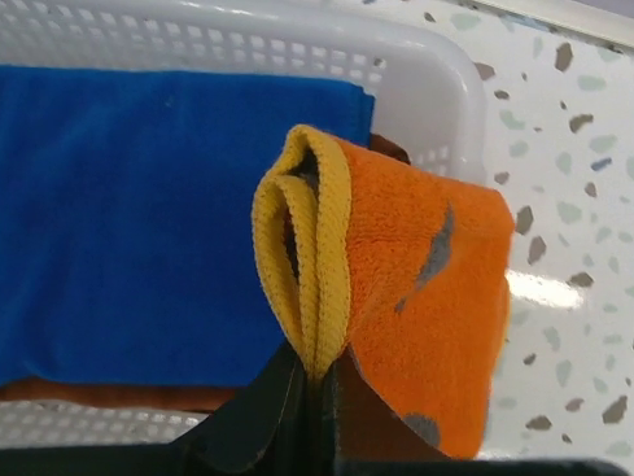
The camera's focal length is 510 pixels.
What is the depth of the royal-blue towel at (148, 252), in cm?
27.6
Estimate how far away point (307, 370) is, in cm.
11.1
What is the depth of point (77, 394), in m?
0.285
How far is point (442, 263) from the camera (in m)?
0.175
